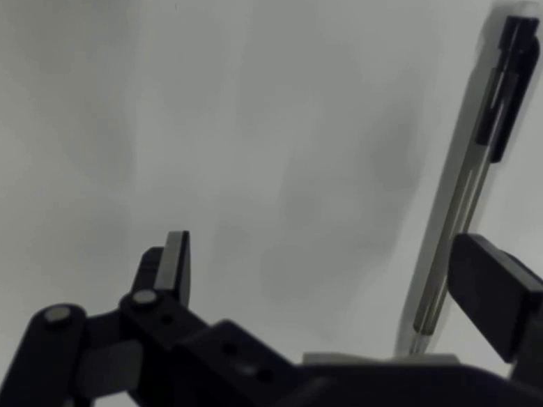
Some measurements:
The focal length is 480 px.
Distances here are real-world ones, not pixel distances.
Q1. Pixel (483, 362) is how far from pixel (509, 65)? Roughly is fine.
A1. 12 centimetres.

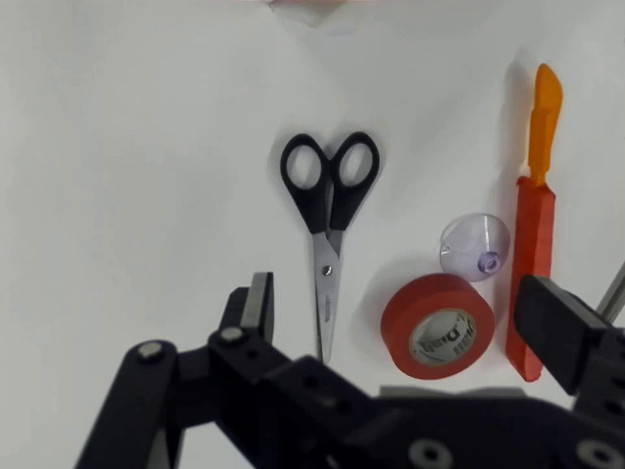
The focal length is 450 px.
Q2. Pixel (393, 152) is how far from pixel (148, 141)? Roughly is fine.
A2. 12 centimetres.

